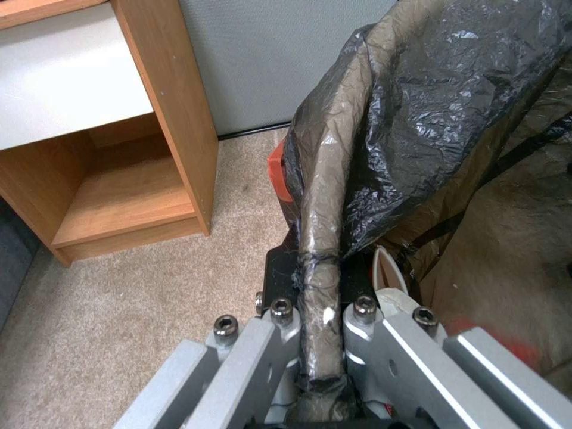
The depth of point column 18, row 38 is 457 millimeters.
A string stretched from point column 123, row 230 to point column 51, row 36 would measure 355 millimeters.
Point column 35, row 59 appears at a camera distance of 477 millimeters.
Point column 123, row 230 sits 717 millimeters from the camera.
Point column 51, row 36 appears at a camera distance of 460 millimeters.
